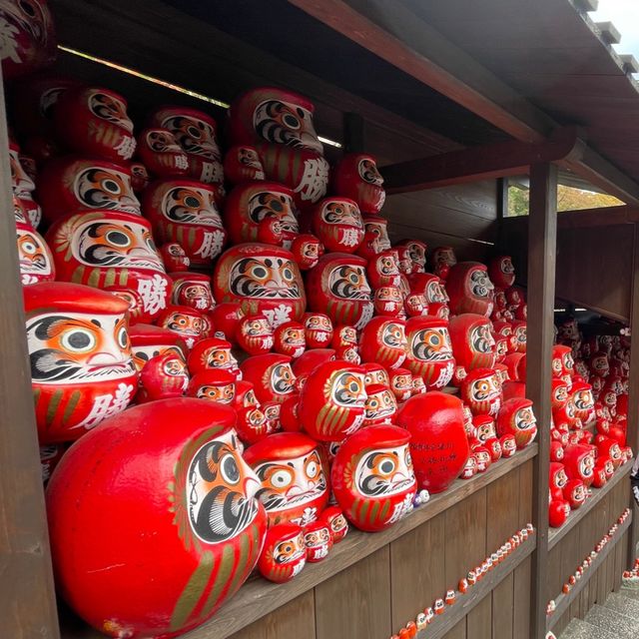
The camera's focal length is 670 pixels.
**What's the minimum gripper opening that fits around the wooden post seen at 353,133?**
About 0.10 meters

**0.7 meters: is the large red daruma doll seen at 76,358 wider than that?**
No

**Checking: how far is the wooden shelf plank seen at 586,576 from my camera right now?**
About 4.15 meters

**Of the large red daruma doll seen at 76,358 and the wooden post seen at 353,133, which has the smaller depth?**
The large red daruma doll

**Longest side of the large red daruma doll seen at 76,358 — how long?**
About 0.43 meters

